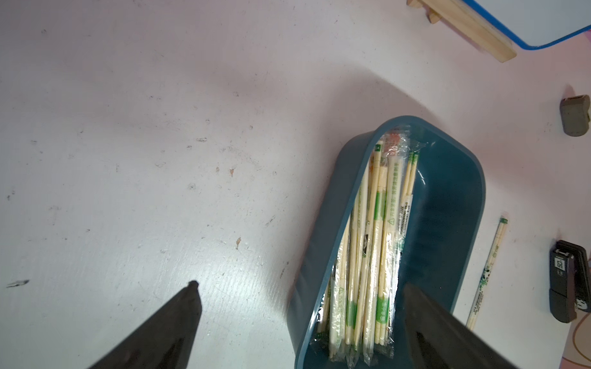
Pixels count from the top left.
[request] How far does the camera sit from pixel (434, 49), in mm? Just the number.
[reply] 256
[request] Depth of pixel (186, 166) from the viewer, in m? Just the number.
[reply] 0.181
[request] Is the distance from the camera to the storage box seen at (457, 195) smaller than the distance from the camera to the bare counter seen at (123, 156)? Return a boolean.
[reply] false
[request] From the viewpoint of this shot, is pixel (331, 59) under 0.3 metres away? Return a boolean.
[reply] true
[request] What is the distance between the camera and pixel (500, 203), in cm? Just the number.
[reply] 34.1
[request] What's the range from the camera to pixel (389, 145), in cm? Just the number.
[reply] 21.7
